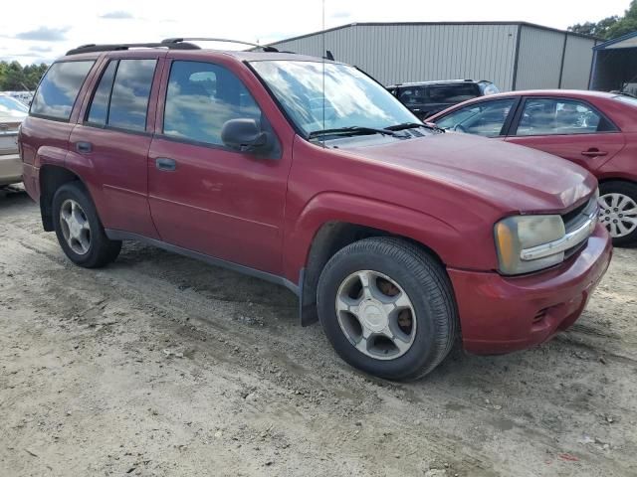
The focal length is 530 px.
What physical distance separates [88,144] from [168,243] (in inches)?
44.3

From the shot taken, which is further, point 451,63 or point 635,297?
point 451,63

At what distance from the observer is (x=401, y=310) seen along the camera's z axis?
293 cm

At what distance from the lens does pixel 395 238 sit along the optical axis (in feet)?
9.51

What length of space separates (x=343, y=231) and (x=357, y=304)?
45 centimetres

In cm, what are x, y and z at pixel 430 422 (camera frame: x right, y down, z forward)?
(57, 95, 272)

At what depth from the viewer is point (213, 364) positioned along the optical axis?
3.28 metres

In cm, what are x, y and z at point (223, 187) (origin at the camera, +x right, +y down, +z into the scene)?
(-62, -33, 345)

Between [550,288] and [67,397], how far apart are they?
104 inches

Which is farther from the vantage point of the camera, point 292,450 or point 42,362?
point 42,362

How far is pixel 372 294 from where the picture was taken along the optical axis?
2.96m

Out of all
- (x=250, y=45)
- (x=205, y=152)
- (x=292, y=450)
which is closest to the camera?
(x=292, y=450)

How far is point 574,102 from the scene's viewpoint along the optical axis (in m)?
5.54

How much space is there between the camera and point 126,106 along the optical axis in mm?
4145

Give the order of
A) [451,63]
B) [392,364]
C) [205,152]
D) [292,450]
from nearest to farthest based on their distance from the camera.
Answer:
[292,450] → [392,364] → [205,152] → [451,63]

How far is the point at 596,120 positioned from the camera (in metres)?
5.34

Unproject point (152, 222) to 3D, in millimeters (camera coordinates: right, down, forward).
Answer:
(-1269, -126, 4070)

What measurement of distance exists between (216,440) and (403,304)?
1174mm

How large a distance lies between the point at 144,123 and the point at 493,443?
3.16m

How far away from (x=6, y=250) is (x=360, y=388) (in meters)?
4.38

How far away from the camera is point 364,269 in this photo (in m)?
2.92

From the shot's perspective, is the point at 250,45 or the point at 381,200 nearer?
the point at 381,200

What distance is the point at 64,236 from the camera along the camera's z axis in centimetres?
500
